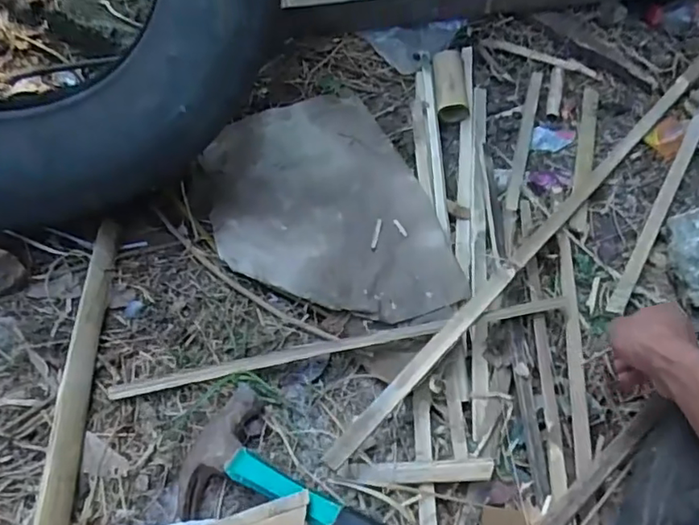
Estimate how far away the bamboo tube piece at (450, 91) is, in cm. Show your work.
Edges: (444, 50), (455, 123)
Real size ≈ 10.7 cm
Apparent size = √((455 - 444)² + (123 - 50)²) = 74 px
Focal length ≈ 570 px
Distance = focal length × real size / apparent size = 570 × 10.7 / 74 = 82.4 cm
